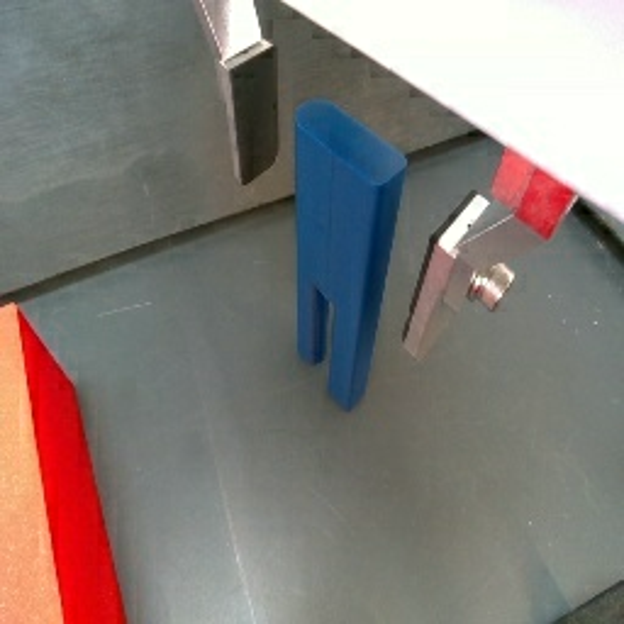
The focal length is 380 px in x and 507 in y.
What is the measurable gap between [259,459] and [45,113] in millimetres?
181

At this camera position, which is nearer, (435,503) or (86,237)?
(435,503)

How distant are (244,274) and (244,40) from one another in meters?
0.122

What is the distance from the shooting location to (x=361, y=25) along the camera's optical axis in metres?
0.085

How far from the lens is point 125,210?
222mm

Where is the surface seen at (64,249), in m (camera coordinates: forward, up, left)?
(0.215, 0.028, 0.137)

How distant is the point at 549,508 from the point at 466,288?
10.6 centimetres

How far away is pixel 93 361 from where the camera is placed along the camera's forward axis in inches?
7.81

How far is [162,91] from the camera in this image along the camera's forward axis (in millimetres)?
220

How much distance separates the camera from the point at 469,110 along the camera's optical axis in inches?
2.95

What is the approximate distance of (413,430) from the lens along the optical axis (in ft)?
0.590

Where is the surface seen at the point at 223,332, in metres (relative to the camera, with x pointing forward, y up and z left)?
(0.207, -0.007, 0.044)

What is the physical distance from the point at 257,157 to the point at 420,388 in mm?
116

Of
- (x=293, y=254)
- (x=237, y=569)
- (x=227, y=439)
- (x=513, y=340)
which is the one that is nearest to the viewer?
(x=237, y=569)

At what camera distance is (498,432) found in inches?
7.04

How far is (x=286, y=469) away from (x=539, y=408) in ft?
0.410

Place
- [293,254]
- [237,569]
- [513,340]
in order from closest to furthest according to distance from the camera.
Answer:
1. [237,569]
2. [513,340]
3. [293,254]

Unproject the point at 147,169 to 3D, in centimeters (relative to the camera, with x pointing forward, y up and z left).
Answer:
(22.3, 6.4, 9.2)

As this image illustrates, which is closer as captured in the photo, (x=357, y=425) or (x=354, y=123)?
(x=354, y=123)

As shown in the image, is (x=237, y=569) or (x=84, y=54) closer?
(x=237, y=569)

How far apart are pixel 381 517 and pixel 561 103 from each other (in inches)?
5.28

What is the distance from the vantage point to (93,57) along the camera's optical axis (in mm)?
208

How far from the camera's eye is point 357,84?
25.1 cm
